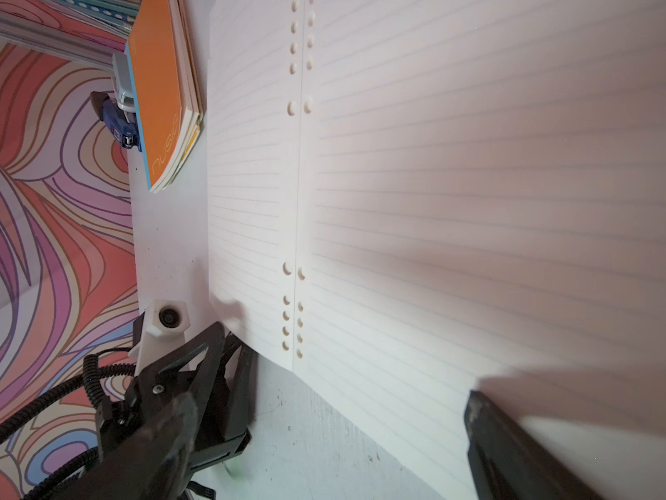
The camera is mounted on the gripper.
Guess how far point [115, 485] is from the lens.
6.2 cm.

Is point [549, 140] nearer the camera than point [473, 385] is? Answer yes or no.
Yes.

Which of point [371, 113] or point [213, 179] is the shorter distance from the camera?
Point [371, 113].

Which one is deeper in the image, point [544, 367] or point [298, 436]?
Point [298, 436].

